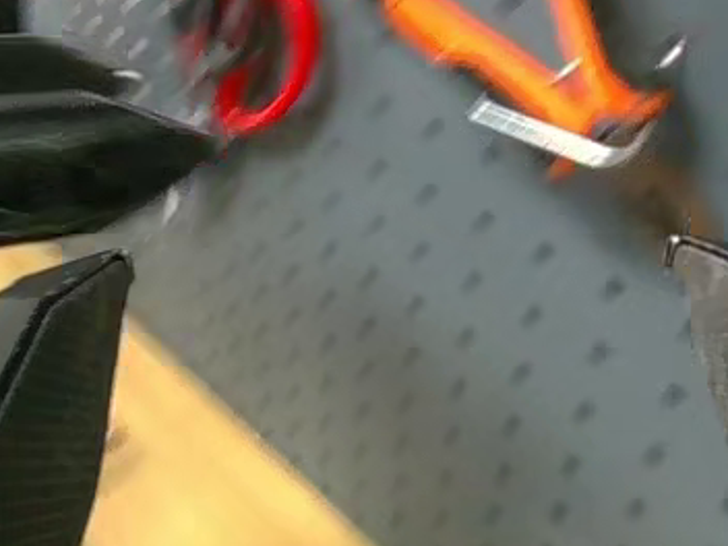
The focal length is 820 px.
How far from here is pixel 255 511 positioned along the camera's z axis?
407 mm

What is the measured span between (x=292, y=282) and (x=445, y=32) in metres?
0.16

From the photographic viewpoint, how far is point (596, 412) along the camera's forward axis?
266 mm

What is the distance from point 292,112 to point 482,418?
13.8cm

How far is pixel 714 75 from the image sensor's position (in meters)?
0.19

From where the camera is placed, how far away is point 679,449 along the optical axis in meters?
0.25

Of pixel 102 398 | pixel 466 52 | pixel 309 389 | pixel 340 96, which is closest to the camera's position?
pixel 102 398

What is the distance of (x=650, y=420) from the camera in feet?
0.82

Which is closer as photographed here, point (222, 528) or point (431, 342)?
point (431, 342)

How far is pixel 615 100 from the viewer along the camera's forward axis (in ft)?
0.68

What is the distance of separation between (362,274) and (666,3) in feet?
0.55

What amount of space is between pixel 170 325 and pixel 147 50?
0.18 m

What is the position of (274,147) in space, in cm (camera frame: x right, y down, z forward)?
(-3.8, -5.3, 34.0)

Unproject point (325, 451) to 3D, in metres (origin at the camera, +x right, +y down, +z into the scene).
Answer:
(-0.019, 0.087, 0.404)

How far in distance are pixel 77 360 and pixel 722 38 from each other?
168 millimetres

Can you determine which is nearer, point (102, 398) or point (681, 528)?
point (102, 398)

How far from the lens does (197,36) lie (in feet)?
1.03

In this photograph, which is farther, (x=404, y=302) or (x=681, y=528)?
(x=404, y=302)

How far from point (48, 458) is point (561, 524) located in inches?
9.97

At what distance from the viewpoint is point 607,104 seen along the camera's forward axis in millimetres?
208

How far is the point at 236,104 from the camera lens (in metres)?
0.33

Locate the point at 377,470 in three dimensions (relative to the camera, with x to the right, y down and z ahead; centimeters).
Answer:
(0.6, 8.8, 37.4)

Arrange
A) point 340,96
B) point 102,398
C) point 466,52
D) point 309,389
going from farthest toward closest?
point 309,389 → point 340,96 → point 466,52 → point 102,398
